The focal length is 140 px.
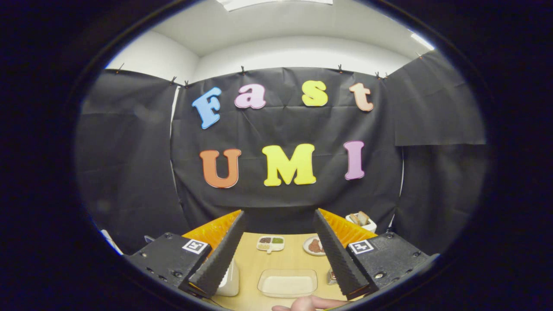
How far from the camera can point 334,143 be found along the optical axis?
0.929 m

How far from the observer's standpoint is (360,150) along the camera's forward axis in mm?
896

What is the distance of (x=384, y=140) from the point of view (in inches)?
34.02

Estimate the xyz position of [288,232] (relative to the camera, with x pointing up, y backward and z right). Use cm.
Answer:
(-64.9, -92.4, 8.5)

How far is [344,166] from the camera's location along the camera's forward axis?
90.7cm

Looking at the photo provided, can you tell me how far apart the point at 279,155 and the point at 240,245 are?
745mm

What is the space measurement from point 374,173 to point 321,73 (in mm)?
1022

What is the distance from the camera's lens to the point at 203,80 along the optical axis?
0.948 metres

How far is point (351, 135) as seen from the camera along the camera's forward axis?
91.3cm

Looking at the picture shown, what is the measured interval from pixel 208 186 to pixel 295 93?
1.056 meters

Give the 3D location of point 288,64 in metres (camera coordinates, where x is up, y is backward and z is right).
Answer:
(0.990, -1.000, 0.102)

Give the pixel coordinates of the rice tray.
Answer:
(287, 283)

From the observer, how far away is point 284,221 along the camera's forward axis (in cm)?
93.1

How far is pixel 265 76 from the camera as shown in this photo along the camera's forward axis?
0.971 metres

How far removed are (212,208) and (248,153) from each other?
0.577 metres
